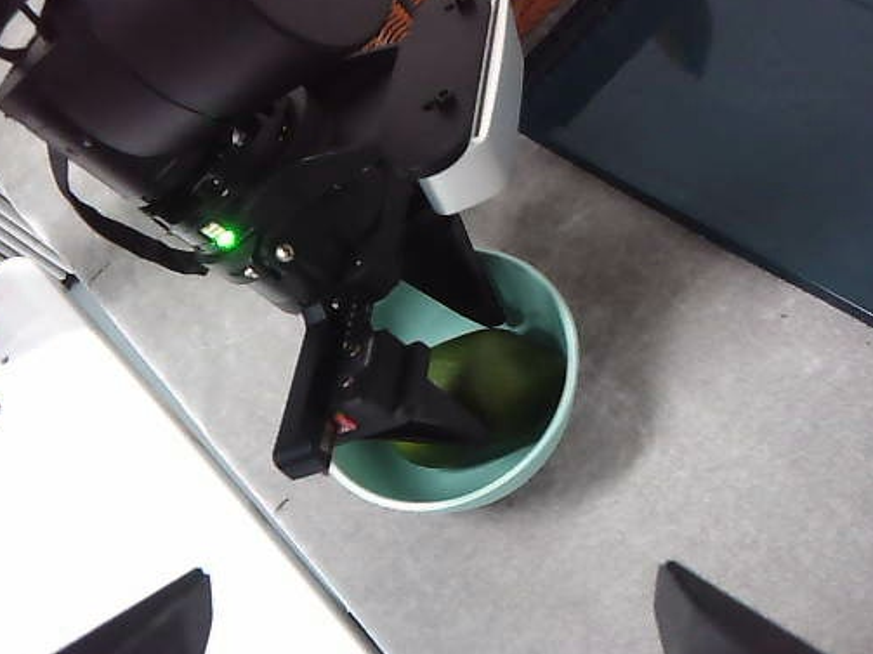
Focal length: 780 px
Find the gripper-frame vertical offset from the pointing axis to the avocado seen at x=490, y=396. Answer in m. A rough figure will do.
Shift 0.04 meters down.

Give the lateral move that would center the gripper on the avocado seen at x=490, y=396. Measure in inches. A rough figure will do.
1 inch right.

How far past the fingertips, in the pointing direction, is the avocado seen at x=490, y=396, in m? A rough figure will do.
About 0.19 meters.

